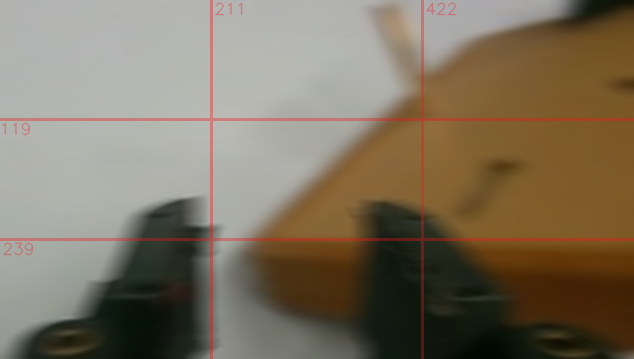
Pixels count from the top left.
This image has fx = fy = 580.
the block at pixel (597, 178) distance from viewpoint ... 0.133 metres.
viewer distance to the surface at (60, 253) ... 0.163 metres.
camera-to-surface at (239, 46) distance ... 0.251 metres.
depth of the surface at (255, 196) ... 0.199 metres.
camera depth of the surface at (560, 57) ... 0.210 metres.
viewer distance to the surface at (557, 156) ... 0.149 metres.
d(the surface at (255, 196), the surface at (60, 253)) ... 0.068 metres.
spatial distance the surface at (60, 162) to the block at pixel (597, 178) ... 0.152 metres.
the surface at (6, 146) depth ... 0.181 metres.
